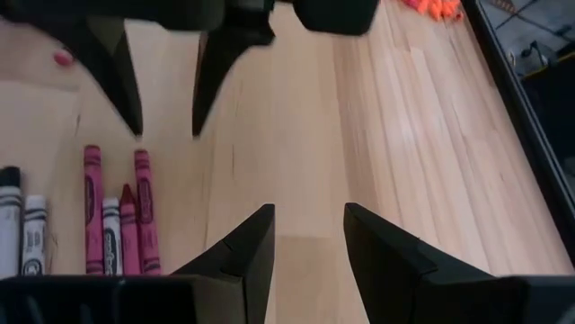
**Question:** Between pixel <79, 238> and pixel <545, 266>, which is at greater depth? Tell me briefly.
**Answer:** Given pixel <79, 238> and pixel <545, 266>, the farther one from the lens is pixel <545, 266>.

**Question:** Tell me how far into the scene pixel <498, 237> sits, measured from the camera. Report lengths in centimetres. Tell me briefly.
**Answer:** Measured from the camera, pixel <498, 237> is 28.6 cm away.

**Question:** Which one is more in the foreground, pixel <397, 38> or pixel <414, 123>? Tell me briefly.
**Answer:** Checking pixel <397, 38> against pixel <414, 123>, the one with less depth is pixel <414, 123>.

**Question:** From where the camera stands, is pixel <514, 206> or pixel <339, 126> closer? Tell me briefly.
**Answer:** Between pixel <514, 206> and pixel <339, 126>, the lens is nearest to pixel <339, 126>.

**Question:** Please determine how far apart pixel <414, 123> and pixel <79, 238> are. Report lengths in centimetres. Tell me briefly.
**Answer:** Straight-line distance, pixel <414, 123> to pixel <79, 238>: 30.3 cm.

